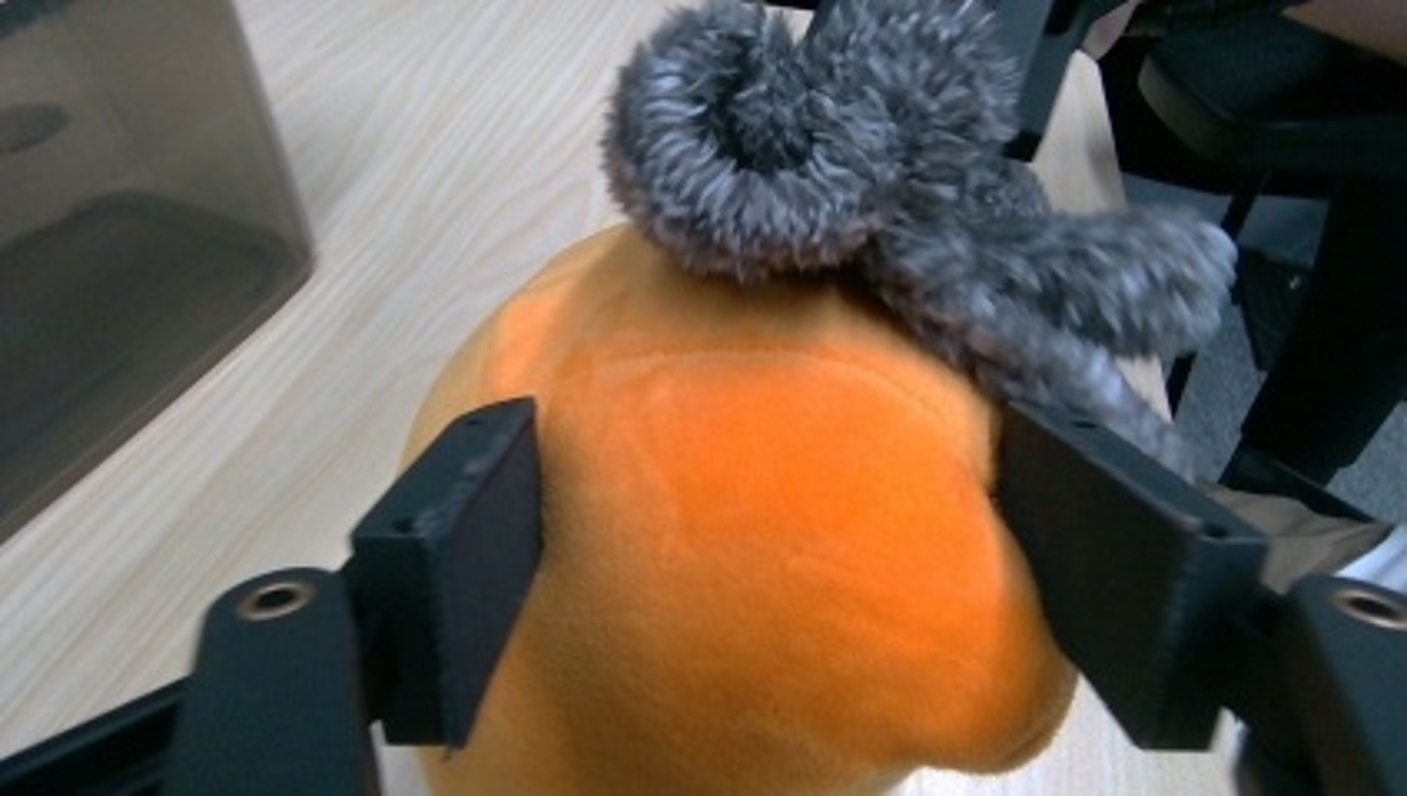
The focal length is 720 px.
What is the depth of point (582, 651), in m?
0.085
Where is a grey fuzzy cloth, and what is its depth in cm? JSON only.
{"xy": [831, 150], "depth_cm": 8.6}
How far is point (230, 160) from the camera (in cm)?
23.0
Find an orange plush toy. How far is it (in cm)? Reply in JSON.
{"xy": [748, 499], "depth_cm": 8.1}
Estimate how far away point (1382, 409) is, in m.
0.399
